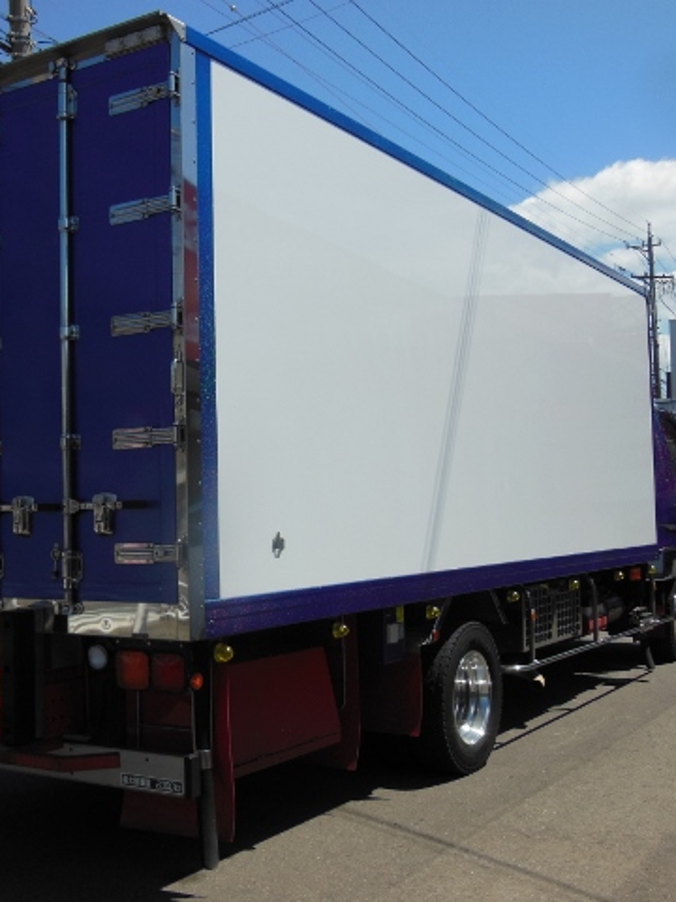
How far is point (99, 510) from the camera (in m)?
4.649
